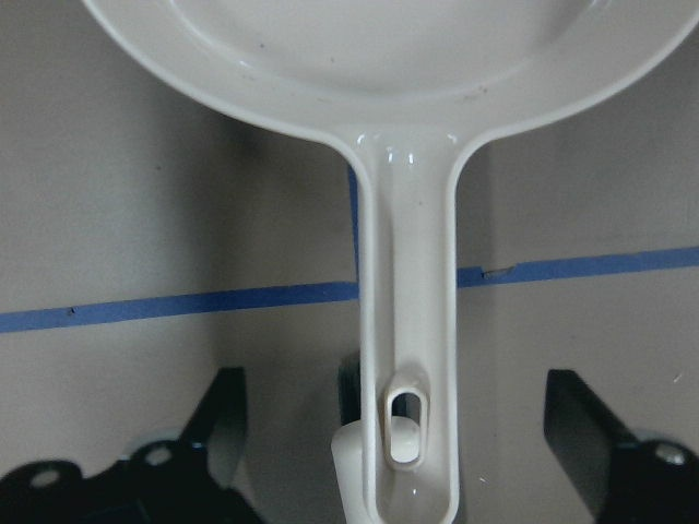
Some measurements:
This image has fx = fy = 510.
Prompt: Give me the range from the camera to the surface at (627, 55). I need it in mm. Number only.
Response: 160

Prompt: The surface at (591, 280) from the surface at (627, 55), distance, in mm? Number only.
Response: 117

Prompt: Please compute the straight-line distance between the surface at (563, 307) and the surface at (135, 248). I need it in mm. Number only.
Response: 204

